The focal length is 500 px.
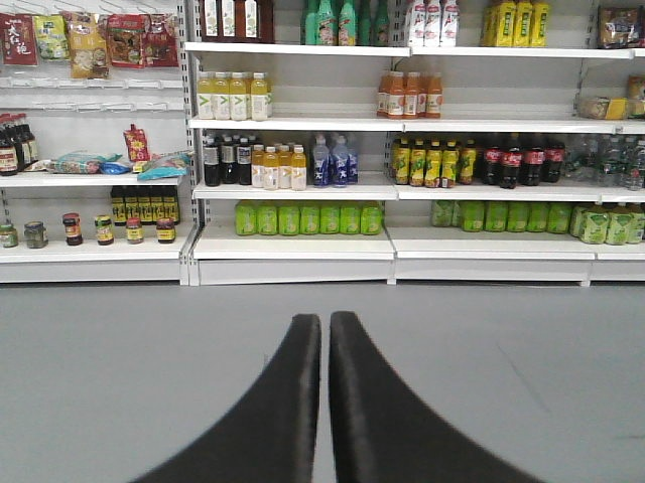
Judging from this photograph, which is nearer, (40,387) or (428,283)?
(40,387)

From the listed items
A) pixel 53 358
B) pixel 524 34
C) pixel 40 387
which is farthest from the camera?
pixel 524 34

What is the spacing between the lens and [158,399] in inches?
58.11

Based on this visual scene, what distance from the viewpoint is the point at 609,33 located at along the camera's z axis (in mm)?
1992

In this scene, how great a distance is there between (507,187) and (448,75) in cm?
55.1

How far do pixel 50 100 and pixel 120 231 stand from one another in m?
0.622

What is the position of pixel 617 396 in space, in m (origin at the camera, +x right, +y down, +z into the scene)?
(0.916, 0.531, 1.541)

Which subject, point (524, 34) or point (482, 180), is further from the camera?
point (482, 180)

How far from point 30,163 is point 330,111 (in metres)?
1.265

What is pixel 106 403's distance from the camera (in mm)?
1459

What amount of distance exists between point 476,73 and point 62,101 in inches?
69.83

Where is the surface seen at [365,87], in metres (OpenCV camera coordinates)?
(0.200, -0.605, 2.184)

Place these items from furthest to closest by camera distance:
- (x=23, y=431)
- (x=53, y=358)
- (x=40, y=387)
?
(x=53, y=358) → (x=40, y=387) → (x=23, y=431)

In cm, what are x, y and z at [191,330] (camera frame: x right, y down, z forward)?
(-46.0, 38.2, 180.2)

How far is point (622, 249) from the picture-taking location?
2.183 m

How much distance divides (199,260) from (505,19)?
1.531m

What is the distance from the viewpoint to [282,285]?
2089 millimetres

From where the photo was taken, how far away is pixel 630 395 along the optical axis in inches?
60.88

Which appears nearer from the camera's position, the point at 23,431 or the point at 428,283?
the point at 23,431

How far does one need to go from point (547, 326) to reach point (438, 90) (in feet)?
3.326

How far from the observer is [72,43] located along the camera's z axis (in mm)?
2026

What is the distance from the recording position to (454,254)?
211.3cm

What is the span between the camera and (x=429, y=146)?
6.760 ft
